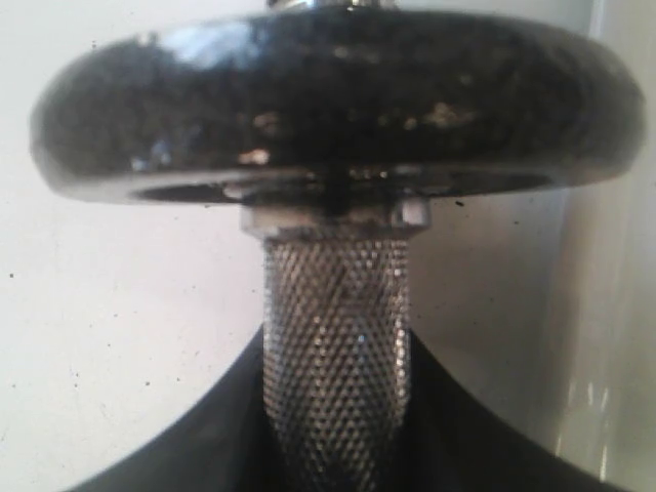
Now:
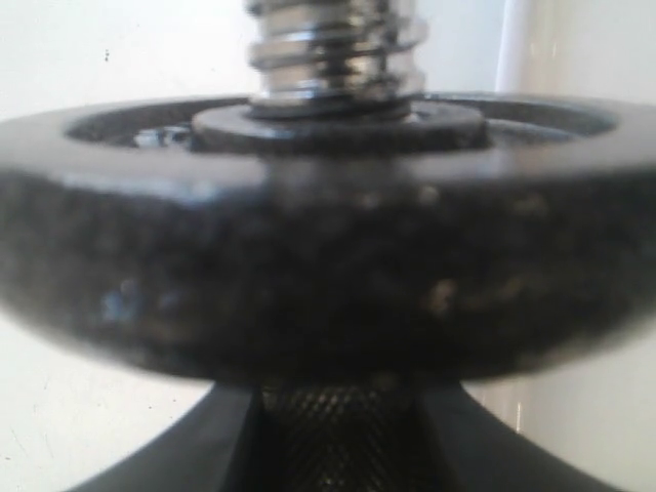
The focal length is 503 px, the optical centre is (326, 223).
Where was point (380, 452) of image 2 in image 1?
moved
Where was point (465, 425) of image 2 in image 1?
on the gripper
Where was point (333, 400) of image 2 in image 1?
moved
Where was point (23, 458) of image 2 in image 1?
out of view
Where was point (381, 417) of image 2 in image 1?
moved
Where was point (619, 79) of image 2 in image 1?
out of view
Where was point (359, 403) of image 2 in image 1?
moved
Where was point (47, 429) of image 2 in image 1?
out of view
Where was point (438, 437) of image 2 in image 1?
on the gripper
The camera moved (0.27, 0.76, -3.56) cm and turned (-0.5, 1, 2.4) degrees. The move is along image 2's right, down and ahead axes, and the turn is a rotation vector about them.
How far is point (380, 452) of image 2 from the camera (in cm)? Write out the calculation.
Same point in image 1: it moved, so can't triangulate
Depth by eye ≈ 7.6 cm
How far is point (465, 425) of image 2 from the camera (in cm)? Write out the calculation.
Same point in image 1: it moves with the camera, so can't triangulate
Depth by eye ≈ 7.4 cm
